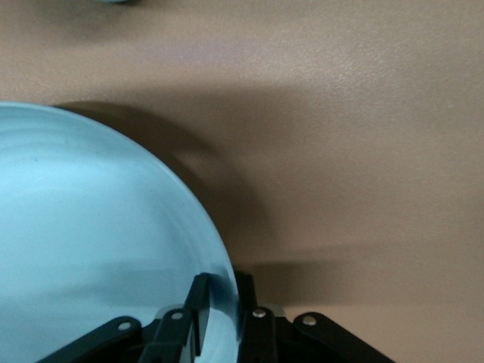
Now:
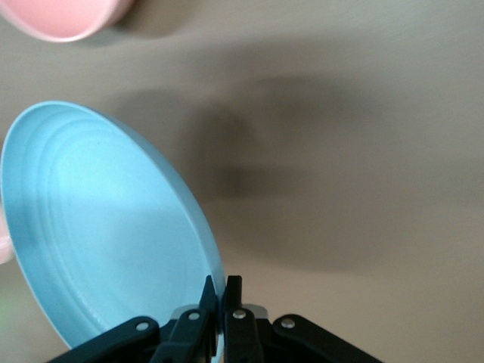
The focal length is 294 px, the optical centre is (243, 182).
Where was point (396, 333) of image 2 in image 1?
out of view
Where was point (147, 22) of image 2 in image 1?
out of view
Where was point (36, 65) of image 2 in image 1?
out of view
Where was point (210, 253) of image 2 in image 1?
moved
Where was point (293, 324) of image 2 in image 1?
on the gripper
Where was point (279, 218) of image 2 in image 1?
out of view
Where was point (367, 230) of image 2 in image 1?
out of view
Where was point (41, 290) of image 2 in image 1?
out of view
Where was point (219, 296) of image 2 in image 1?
on the gripper
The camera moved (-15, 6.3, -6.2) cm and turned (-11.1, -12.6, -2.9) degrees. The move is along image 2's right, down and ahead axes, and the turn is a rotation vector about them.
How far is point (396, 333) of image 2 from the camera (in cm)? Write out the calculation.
Match in image 1: out of view, so can't triangulate
Depth by eye ~ 33.4 cm
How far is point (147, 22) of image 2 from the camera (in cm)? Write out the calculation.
Match in image 1: out of view, so can't triangulate
Depth by eye ~ 25.9 cm
